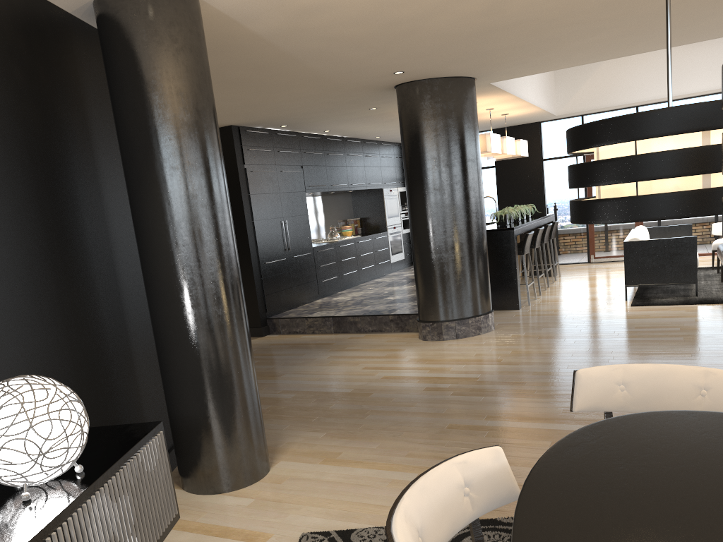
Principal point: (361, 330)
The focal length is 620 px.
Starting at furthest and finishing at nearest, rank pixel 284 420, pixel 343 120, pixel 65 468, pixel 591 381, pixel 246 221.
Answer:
pixel 343 120, pixel 246 221, pixel 284 420, pixel 591 381, pixel 65 468

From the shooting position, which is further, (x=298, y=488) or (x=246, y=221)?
(x=246, y=221)

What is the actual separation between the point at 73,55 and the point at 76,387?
1.79 metres

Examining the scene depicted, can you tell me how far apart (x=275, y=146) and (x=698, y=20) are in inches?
208

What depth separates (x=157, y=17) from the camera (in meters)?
3.15

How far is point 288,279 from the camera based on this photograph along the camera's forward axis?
8.89 metres

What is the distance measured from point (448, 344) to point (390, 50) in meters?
3.00

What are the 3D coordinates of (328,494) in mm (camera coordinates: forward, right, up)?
(3460, -182, -909)

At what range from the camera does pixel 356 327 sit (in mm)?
7852

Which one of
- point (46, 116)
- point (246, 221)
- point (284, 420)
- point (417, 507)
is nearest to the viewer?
point (417, 507)

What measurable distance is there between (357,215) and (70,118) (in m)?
9.14

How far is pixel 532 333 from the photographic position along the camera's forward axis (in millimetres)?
6726

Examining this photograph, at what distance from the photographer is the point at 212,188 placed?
341 centimetres

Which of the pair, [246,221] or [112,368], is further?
[246,221]

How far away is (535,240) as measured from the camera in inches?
351

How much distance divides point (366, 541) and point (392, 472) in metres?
0.78

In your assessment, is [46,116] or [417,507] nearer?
[417,507]

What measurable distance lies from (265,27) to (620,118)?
3152 millimetres

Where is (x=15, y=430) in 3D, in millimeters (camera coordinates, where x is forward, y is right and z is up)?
(1847, -1026, -295)

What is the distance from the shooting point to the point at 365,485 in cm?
351

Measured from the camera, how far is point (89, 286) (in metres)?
3.27

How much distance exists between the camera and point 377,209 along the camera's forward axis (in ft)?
39.4

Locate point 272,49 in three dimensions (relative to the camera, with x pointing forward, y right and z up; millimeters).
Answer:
(4569, -655, 2061)
